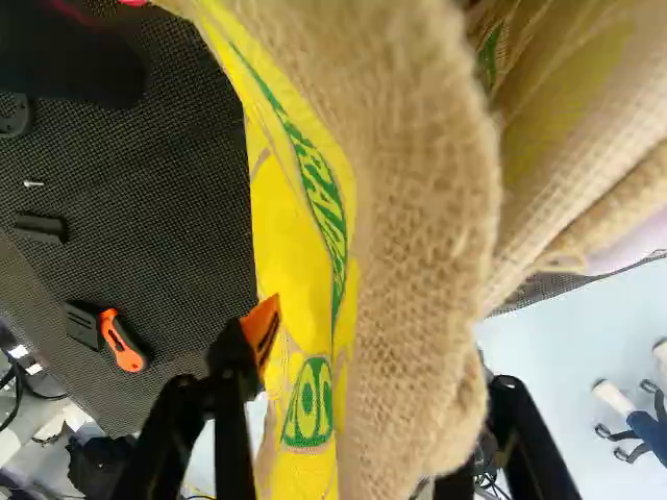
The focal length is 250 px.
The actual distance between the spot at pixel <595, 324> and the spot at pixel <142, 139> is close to 175.9 cm.
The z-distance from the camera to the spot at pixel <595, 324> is 117.4 cm.
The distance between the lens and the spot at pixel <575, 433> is 143.2 cm.
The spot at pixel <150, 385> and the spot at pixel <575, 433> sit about 215.5 cm from each other.
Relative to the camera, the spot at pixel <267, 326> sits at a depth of 15.6 cm.
